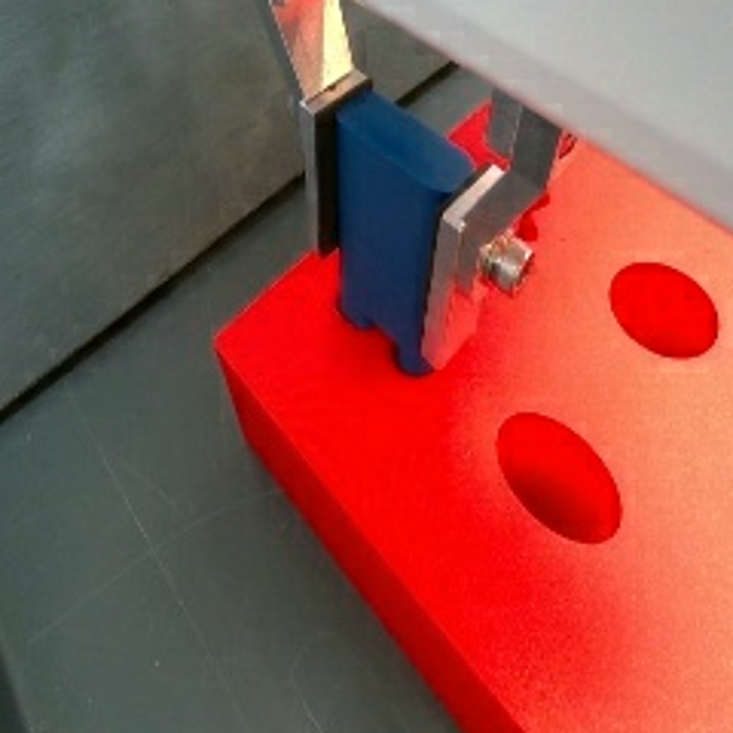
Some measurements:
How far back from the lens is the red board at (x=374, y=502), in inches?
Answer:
It's roughly 5.4 inches from the lens.
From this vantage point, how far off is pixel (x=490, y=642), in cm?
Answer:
The depth is 11.8 centimeters.
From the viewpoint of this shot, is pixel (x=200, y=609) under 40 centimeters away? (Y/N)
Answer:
Y
